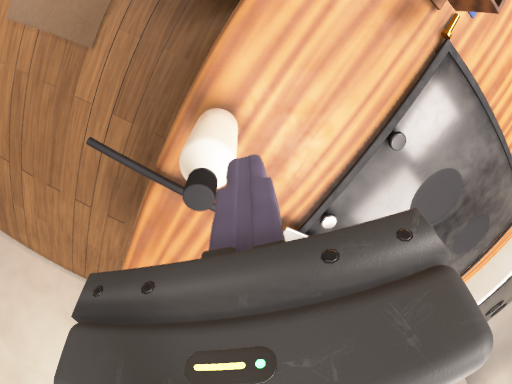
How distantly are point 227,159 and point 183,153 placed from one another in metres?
0.051

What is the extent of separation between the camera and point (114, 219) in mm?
1612

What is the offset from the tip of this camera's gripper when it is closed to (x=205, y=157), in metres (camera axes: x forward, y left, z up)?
(0.107, 0.048, 0.023)

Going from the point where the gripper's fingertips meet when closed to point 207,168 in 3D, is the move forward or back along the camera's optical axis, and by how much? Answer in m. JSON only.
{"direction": "forward", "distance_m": 0.102}

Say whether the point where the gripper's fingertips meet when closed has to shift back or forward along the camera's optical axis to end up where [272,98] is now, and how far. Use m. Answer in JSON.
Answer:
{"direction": "forward", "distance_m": 0.224}

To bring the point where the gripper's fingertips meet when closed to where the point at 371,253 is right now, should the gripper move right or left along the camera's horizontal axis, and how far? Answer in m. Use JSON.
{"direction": "right", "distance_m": 0.033}

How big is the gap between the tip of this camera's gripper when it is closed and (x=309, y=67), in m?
0.279

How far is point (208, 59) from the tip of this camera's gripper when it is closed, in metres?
0.275

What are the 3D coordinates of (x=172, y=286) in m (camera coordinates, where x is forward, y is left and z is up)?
(0.062, 0.023, -0.026)

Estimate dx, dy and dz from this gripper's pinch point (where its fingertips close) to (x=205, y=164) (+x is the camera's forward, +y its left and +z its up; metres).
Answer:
(0.103, 0.047, 0.016)

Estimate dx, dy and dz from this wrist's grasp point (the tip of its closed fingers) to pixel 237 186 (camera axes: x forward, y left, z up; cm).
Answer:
(-3.2, 0.4, -1.0)

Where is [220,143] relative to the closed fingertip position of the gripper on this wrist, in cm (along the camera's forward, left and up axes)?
(12.1, 3.4, 4.1)

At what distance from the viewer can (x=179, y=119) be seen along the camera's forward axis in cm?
39.0

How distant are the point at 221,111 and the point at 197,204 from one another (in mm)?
185

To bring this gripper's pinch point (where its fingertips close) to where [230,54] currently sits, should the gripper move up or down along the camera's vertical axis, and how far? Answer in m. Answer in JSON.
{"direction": "up", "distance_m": 0.191}

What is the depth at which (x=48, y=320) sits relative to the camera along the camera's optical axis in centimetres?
148.1

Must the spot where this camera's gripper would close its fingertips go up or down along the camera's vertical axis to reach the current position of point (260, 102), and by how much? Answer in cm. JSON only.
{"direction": "up", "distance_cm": 12.8}

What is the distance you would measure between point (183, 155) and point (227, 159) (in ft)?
0.164

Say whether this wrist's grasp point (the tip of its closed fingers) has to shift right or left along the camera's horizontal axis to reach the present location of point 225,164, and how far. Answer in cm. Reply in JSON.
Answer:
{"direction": "left", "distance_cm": 2.8}

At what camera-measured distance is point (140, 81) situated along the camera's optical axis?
1119 mm
